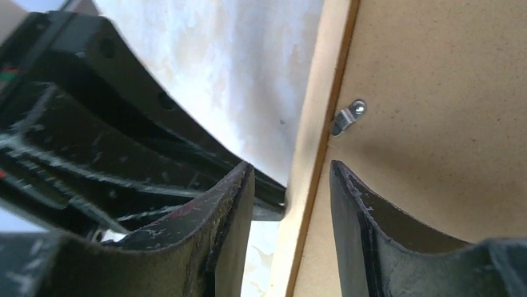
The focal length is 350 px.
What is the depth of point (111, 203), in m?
0.14
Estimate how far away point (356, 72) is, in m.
0.15
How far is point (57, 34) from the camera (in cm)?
12.3
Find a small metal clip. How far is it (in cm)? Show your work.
Pixel: (349, 114)
Edge pixels: (330, 131), (364, 101)
Span in the image = sqrt((364 - 330)^2 + (131 - 101)^2) = 45 px
Physical span ≈ 2.2 cm
Distance = focal length * physical span / span in the image = 350 * 2.2 / 45 = 17.1 cm
